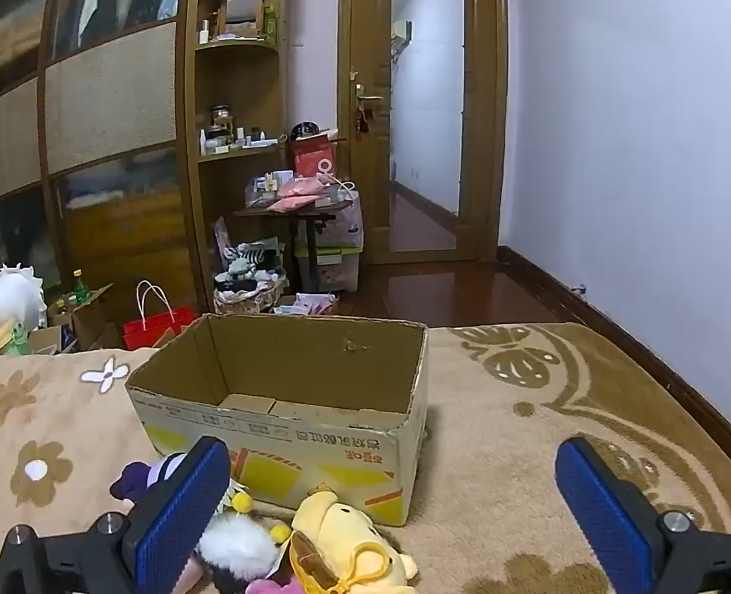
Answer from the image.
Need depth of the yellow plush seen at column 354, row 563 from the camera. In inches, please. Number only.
7.4

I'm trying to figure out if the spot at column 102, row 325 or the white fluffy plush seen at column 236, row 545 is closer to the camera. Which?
white fluffy plush seen at column 236, row 545

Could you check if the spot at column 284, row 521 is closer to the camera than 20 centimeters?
No.

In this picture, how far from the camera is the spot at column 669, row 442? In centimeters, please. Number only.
31.3

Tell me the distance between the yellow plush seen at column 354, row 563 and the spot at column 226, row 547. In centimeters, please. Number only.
9.5

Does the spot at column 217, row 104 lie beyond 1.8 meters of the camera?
No.

